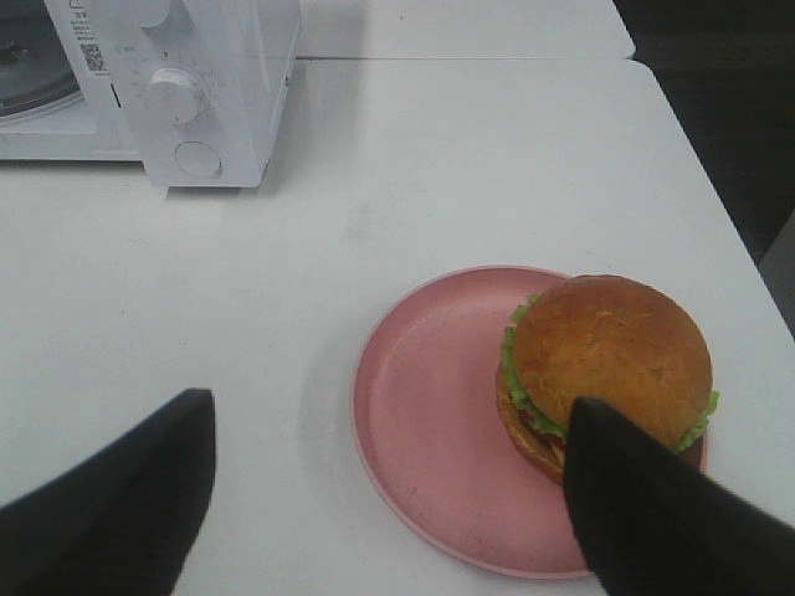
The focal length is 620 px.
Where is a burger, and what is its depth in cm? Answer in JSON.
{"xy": [606, 370], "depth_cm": 30.5}
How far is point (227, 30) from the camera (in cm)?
42.8
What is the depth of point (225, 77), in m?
0.45
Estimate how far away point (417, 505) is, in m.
0.35
